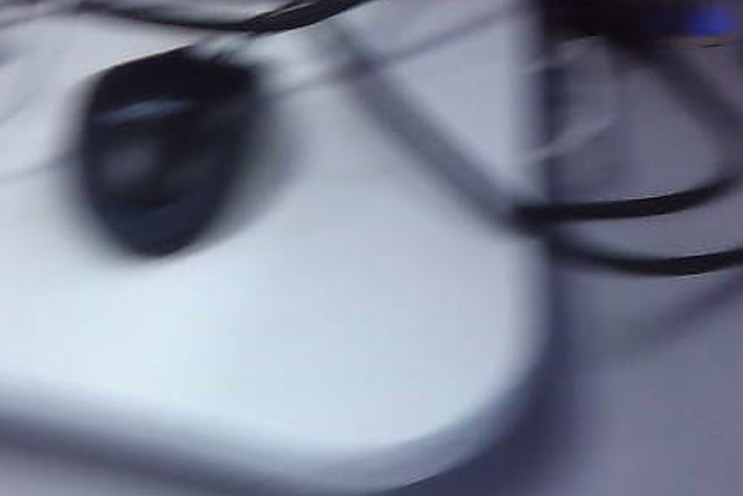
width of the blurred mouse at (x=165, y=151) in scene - 5.2 cm.
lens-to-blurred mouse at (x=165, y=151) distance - 23.4 cm.
